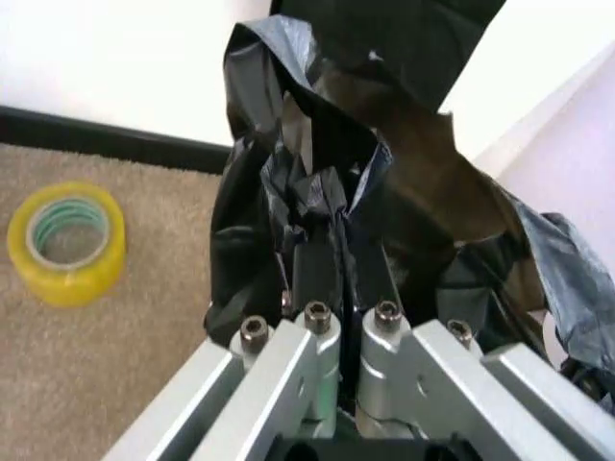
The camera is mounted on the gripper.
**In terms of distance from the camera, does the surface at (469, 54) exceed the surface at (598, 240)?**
no

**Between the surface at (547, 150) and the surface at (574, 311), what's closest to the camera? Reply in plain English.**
The surface at (574, 311).

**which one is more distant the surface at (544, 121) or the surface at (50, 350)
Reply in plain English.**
The surface at (544, 121) is more distant.

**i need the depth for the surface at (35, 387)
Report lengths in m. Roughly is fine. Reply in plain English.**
0.34 m from the camera.

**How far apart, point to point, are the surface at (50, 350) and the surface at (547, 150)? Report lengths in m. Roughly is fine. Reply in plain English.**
I'd say 0.93 m.

